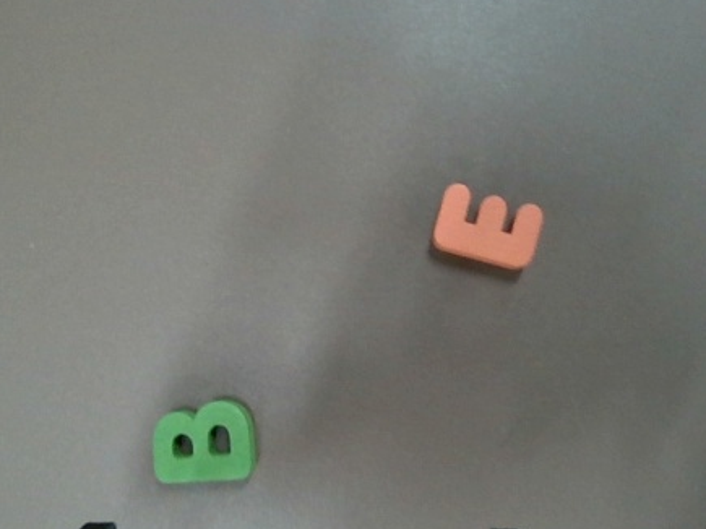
The spot at pixel x=39, y=343 sits 20.8 centimeters from the camera.
The straight-line distance between the spot at pixel x=356, y=339 and the spot at pixel x=52, y=437 is 10.7 centimeters.
In camera coordinates, the spot at pixel x=57, y=270 has a depth of 21.1 centimeters.
The distance from the camera to the spot at pixel x=356, y=339 is 20.5 centimeters.
The photo places the spot at pixel x=354, y=523 at a depth of 19.8 centimeters.
The spot at pixel x=536, y=460 appears at a camera distance of 19.9 centimeters.
The straight-line distance between the spot at pixel x=57, y=270 and the spot at pixel x=354, y=523 is 13.0 centimeters.
The range from the camera to the spot at pixel x=237, y=523 is 19.8 centimeters.
